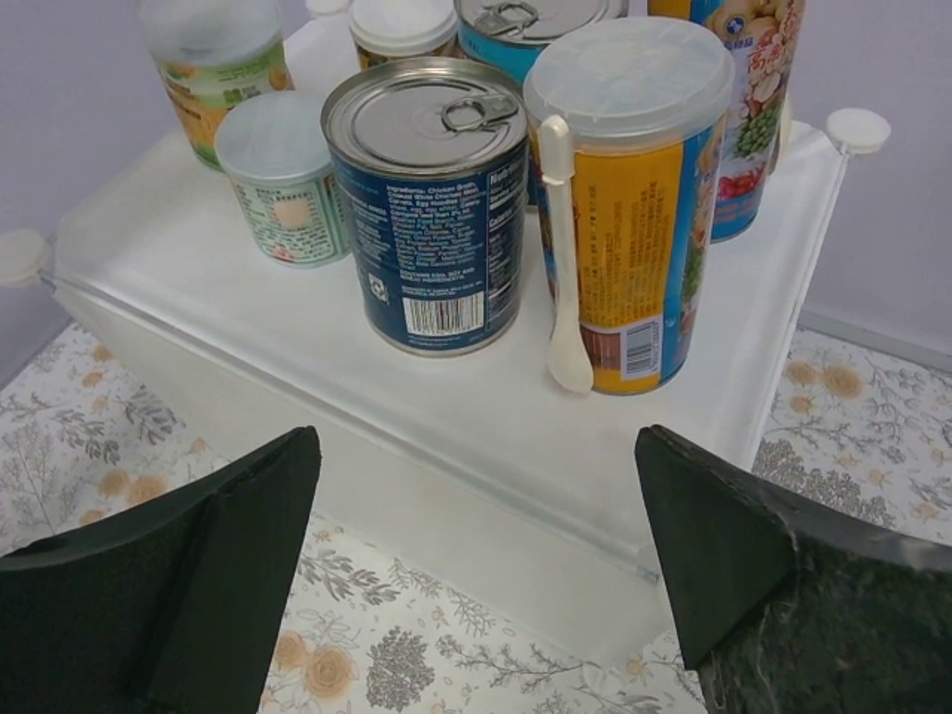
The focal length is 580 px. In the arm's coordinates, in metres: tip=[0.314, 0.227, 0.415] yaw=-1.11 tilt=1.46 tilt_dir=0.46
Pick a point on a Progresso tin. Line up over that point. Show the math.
Progresso tin: at (427, 133)
Spot straight below the gripper: (512, 655)
Offset right in the image ≈ -0.021 m
Offset up in the image ≈ 0.139 m
Image right, in the arm's axes = (cos(yaw), sin(yaw)) = (cos(-1.11), sin(-1.11)) = (0.445, -0.896)
Image up, in the arm's axes = (-sin(yaw), cos(yaw)) = (0.896, 0.445)
Move = offset right × image right + offset up × image up = -0.021 × (0.445, -0.896) + 0.139 × (0.896, 0.445) = (0.115, 0.081) m
Goal = tip + move = (0.314, 0.227) + (0.115, 0.081) = (0.429, 0.308) m
Length of the move = √(0.115² + 0.081²) = 0.141 m
Lined up before moving (within 0.02 m)? 0.141 ≥ 0.02, so no
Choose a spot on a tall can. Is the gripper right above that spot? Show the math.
Tall can: at (759, 30)
Spot straight below the gripper: (512, 655)
Offset right in the image ≈ 0.113 m
Offset up in the image ≈ 0.172 m
Image right, in the arm's axes = (cos(yaw), sin(yaw)) = (cos(-1.11), sin(-1.11)) = (0.445, -0.896)
Image up, in the arm's axes = (-sin(yaw), cos(yaw)) = (0.896, 0.445)
Move = offset right × image right + offset up × image up = 0.113 × (0.445, -0.896) + 0.172 × (0.896, 0.445) = (0.204, -0.025) m
Goal = tip + move = (0.314, 0.227) + (0.204, -0.025) = (0.518, 0.202) m
Length of the move = √(0.204² + (-0.025)²) = 0.206 m
Lined up (within 0.02 m)? 0.206 ≥ 0.02, so no
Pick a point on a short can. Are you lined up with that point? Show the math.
Short can: at (269, 142)
Spot straight below the gripper: (512, 655)
Offset right in the image ≈ -0.107 m
Offset up in the image ≈ 0.185 m
Image right, in the arm's axes = (cos(yaw), sin(yaw)) = (cos(-1.11), sin(-1.11)) = (0.445, -0.896)
Image up, in the arm's axes = (-sin(yaw), cos(yaw)) = (0.896, 0.445)
Move = offset right × image right + offset up × image up = -0.107 × (0.445, -0.896) + 0.185 × (0.896, 0.445) = (0.118, 0.178) m
Goal = tip + move = (0.314, 0.227) + (0.118, 0.178) = (0.432, 0.405) m
Length of the move = √(0.118² + 0.178²) = 0.214 m
Lined up (within 0.02 m)? 0.214 ≥ 0.02, so no
